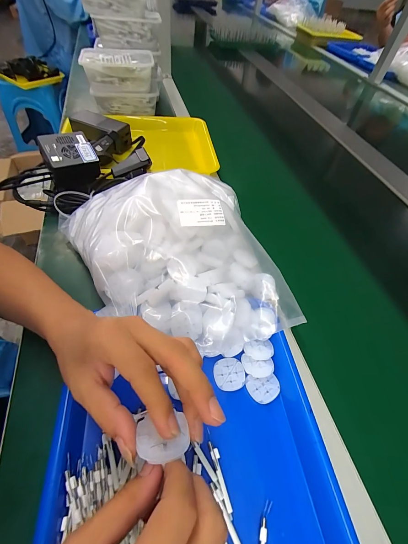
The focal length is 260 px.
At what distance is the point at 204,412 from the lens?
0.509ft

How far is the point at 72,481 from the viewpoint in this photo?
0.22 meters

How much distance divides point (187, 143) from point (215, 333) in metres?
0.59

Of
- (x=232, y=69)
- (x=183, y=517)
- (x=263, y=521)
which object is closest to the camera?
(x=183, y=517)

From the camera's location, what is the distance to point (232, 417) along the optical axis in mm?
274

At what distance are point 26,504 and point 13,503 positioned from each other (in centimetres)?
1.1

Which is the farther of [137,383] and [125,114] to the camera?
[125,114]

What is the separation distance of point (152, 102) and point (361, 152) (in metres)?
0.71

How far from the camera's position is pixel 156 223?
32.5cm

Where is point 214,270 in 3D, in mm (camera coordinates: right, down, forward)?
(14, -1, 326)

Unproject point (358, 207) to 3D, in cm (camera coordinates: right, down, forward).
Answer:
(48.4, -20.1, 80.7)

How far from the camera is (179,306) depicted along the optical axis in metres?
0.30

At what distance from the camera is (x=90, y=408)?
0.584ft

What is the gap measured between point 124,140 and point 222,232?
1.199 ft

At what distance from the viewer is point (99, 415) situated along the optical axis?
0.17 metres

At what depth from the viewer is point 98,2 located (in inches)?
23.80

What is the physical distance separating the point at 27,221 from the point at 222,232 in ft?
3.74

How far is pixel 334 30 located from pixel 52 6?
155.3 centimetres

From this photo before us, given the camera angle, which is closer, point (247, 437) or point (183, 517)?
point (183, 517)

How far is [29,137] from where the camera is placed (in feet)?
5.43

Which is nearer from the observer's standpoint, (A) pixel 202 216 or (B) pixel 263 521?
(B) pixel 263 521

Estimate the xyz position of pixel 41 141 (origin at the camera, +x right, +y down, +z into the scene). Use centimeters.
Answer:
(-26.4, -21.1, 41.8)

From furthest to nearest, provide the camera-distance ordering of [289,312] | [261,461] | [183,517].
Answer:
[289,312], [261,461], [183,517]
